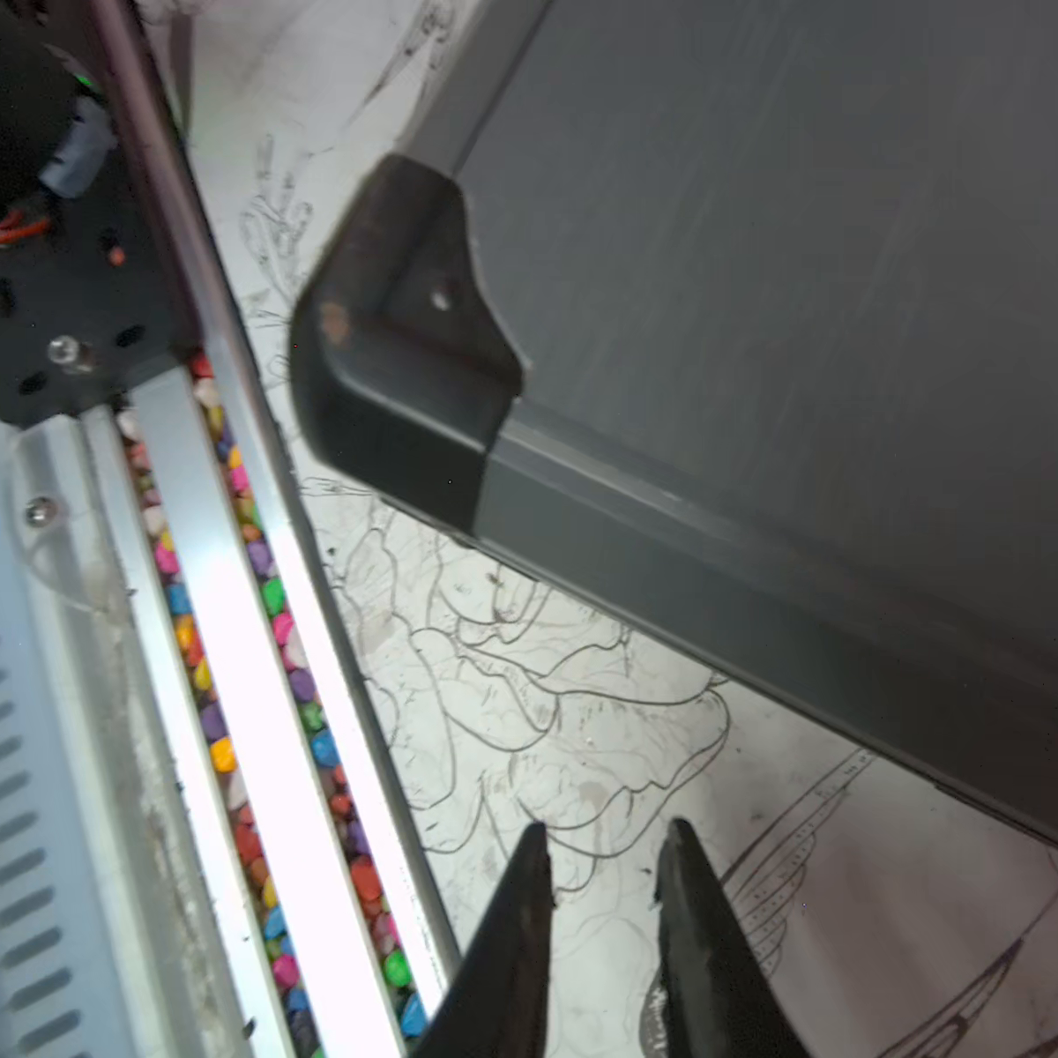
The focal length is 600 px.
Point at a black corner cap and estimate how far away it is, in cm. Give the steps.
Pixel: (403, 365)
Endpoints: (300, 297), (521, 376)
Apparent size = √((521 - 300)² + (376 - 297)²) = 235 px
Actual size ≈ 4.0 cm
Depth = focal length × actual size / apparent size = 600 × 4.0 / 235 = 10.2 cm
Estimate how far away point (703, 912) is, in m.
0.073
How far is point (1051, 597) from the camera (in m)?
0.084
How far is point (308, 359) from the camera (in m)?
0.100
